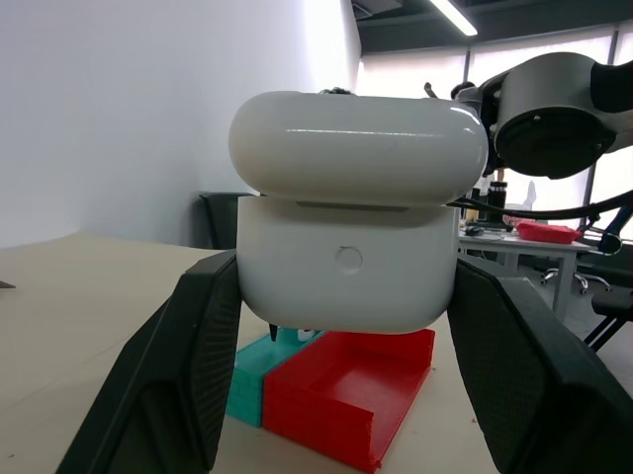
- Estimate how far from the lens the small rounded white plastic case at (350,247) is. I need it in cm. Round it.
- 9cm
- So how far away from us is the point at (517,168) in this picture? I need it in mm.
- 292mm
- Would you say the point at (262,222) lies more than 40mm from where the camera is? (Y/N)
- Y
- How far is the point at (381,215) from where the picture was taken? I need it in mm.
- 85mm
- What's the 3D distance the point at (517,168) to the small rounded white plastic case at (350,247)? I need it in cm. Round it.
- 26cm
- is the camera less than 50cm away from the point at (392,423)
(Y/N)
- Y
